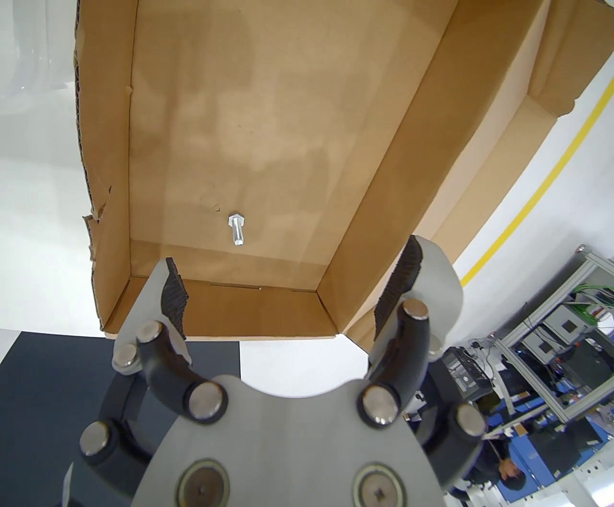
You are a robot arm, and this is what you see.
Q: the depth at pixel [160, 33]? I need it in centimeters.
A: 13.1
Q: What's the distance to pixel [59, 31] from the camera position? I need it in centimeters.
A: 11.8
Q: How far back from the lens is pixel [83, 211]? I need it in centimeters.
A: 18.1
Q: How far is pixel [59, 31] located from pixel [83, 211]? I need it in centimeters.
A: 12.0
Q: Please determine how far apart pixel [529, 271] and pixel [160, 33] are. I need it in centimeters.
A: 261.3
